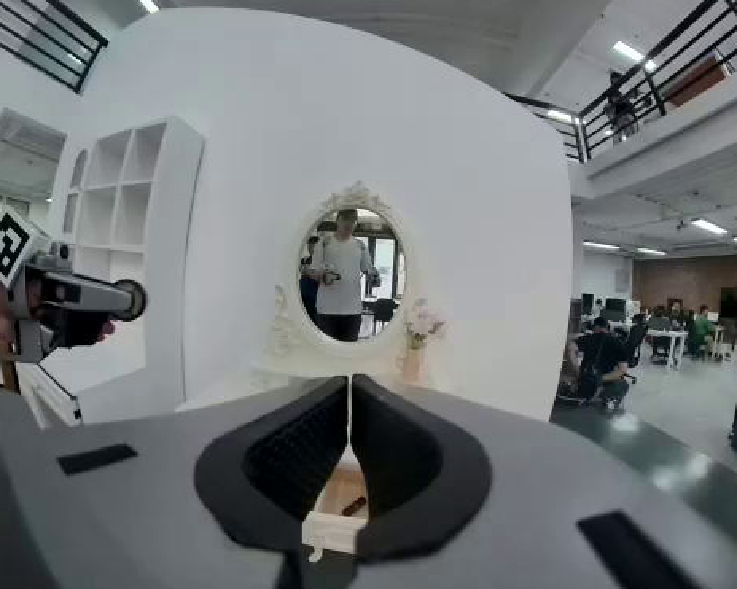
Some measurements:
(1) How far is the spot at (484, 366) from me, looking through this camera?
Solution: 39 in from the camera.
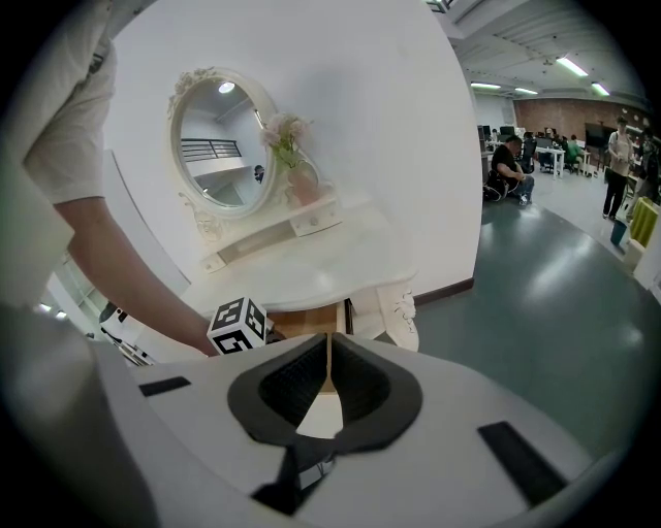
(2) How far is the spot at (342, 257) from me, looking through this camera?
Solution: 14 in from the camera.
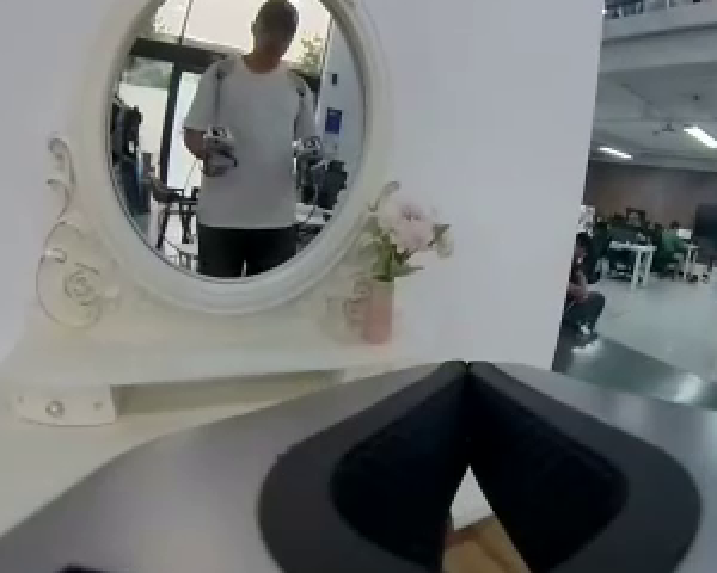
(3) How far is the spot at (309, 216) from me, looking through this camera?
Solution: 28 in from the camera.
